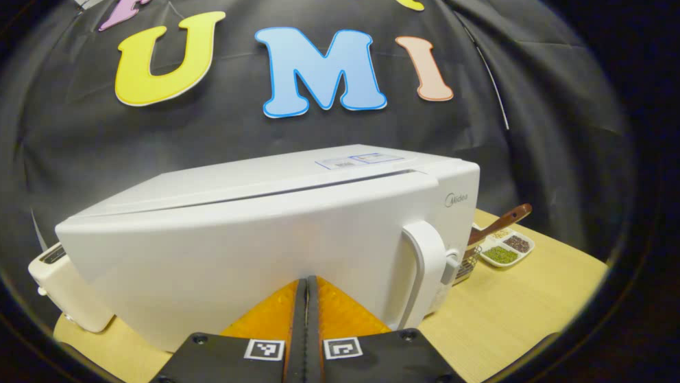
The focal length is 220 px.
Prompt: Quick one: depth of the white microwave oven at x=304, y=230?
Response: About 133 mm.

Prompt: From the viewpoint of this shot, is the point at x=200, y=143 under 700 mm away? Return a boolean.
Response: True

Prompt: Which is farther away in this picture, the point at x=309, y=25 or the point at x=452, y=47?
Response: The point at x=452, y=47.

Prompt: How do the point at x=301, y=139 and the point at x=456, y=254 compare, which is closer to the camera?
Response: The point at x=456, y=254.

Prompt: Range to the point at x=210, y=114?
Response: About 419 mm.

